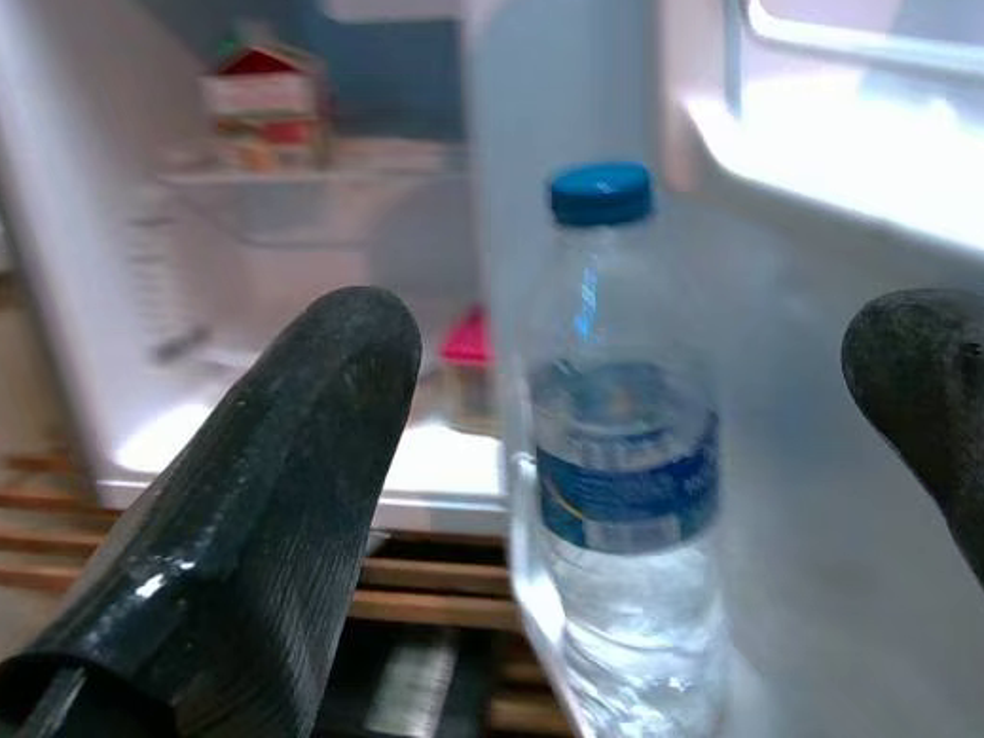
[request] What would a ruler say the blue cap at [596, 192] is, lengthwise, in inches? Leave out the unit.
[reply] 1.1
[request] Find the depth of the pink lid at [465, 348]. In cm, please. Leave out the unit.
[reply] 52.7
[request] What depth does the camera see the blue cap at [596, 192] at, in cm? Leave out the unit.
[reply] 21.1
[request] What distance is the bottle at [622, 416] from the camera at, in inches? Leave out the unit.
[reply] 9.0
